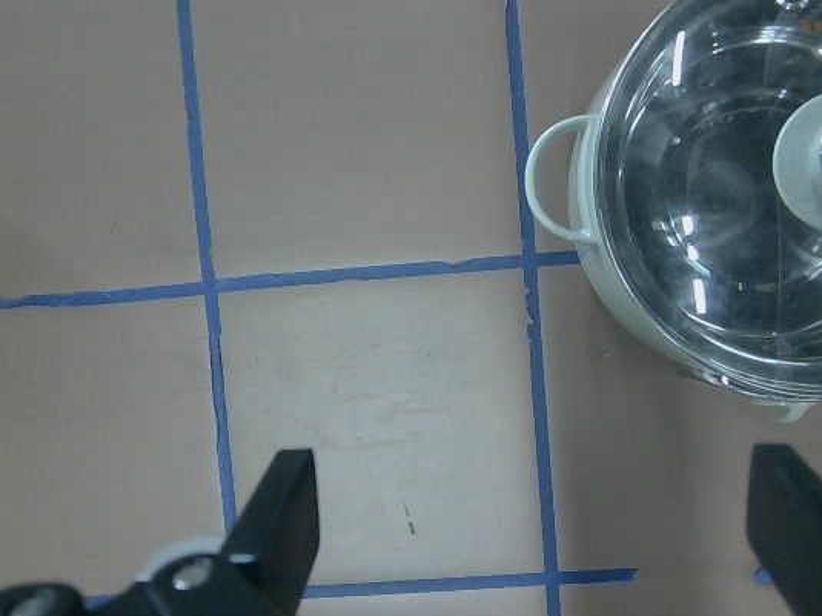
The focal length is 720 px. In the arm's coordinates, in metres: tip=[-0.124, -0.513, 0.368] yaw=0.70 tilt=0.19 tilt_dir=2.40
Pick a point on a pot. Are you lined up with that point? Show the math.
Pot: at (715, 175)
Where the gripper would land: (520, 335)
Gap right in the picture: about 0.129 m
Gap up in the picture: about 0.107 m
Picture right, in the arm's axes = (cos(yaw), sin(yaw)) = (cos(0.70), sin(0.70)) = (0.765, 0.644)
Picture up, in the arm's axes = (-sin(yaw), cos(yaw)) = (-0.644, 0.765)
Move = gap right * picture right + gap up * picture up = 0.129 * (0.765, 0.644) + 0.107 * (-0.644, 0.765) = (0.030, 0.165) m
New position = tip + move = (-0.124, -0.513) + (0.030, 0.165) = (-0.094, -0.348) m
Distance to move = sqrt(0.030^2 + 0.165^2) = 0.168 m
Lined up (within 0.02 m)? 0.168 >= 0.02, so no
